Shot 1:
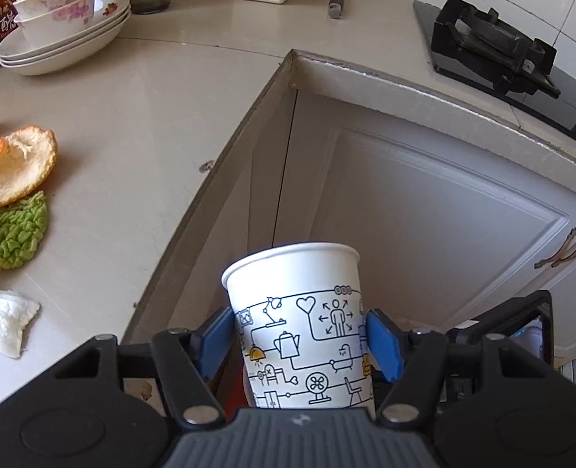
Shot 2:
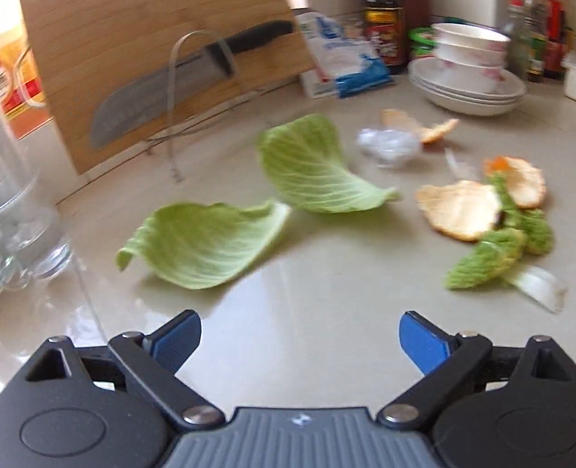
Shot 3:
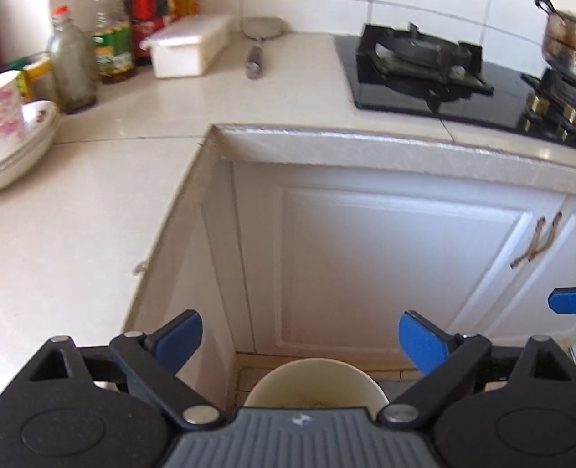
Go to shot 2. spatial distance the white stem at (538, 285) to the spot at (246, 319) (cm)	21.3
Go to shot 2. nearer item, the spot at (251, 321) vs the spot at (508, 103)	spot at (251, 321)
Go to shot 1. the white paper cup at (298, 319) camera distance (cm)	12.5
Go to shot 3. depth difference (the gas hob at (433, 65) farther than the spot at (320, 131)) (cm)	13.0
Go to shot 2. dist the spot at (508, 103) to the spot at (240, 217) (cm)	37.5
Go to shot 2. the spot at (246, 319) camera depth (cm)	22.6
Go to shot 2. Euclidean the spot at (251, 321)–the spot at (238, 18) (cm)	37.4
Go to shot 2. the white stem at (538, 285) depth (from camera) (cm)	19.6
